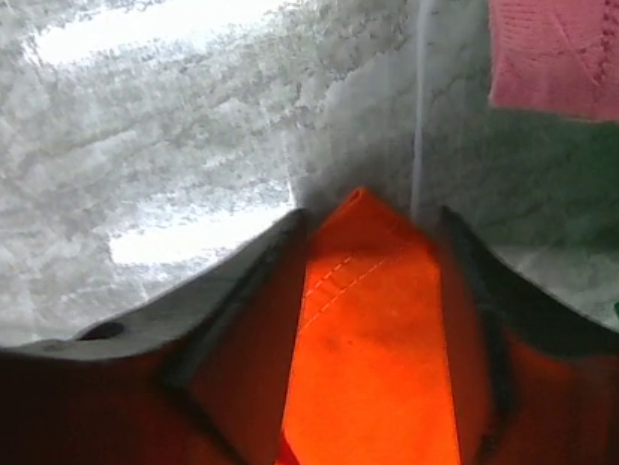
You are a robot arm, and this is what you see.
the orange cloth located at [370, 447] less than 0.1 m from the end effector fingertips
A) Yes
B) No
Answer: A) Yes
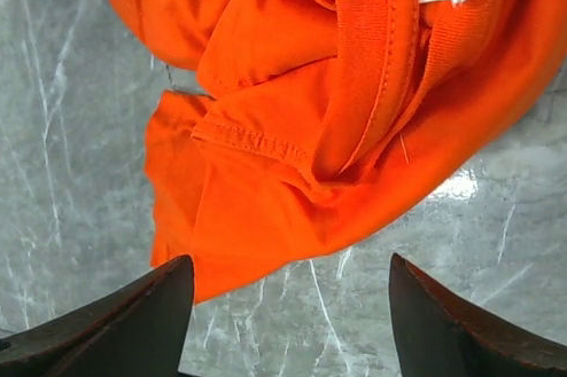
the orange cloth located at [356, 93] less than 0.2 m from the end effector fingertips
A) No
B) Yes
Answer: B) Yes
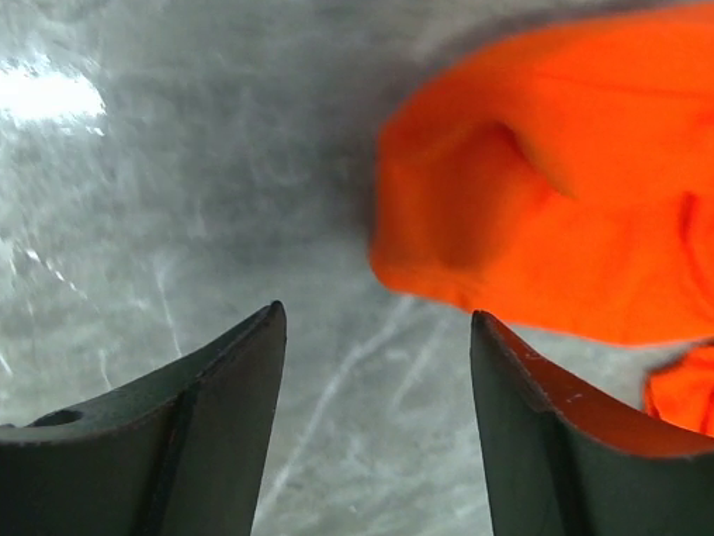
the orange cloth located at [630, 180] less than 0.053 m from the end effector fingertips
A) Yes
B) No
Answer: B) No
